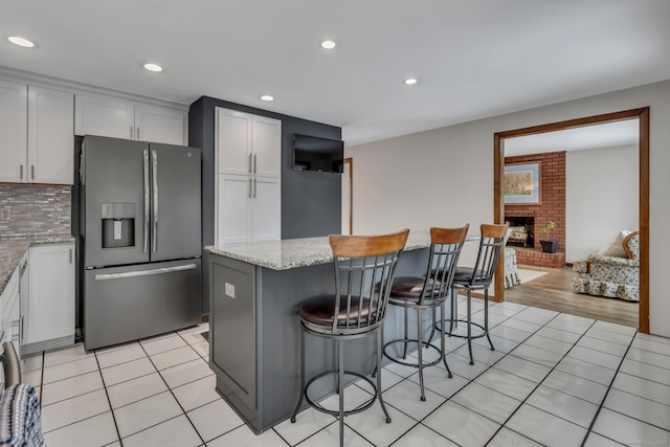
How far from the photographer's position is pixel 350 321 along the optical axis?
171cm

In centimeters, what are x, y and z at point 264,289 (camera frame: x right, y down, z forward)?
(-39, 36, 184)

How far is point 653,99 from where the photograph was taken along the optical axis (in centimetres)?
321

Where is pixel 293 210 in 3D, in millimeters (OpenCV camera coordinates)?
(-538, -163, 4363)

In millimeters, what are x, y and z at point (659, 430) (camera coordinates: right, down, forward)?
(1770, 1133, 1833)

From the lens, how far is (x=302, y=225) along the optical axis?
446 centimetres

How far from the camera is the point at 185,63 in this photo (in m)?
2.75

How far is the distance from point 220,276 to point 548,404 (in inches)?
86.4

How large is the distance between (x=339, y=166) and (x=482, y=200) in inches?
78.2

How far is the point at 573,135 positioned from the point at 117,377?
6.88 metres

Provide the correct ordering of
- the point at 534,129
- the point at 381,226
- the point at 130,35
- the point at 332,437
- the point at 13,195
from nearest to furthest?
1. the point at 332,437
2. the point at 130,35
3. the point at 13,195
4. the point at 534,129
5. the point at 381,226

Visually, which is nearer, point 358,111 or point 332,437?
point 332,437

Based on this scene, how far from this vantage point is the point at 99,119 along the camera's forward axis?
3.25 meters

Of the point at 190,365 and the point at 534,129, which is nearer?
the point at 190,365

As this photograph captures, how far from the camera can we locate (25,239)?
117 inches

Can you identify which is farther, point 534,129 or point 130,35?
point 534,129

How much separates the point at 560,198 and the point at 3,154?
8742 millimetres

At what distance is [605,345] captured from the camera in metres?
2.98

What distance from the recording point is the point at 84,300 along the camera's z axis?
2938mm

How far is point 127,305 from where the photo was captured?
3002 mm

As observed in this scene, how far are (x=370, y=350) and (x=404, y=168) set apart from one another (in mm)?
3694

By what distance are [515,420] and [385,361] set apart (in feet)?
3.09

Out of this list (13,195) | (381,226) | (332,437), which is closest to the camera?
(332,437)
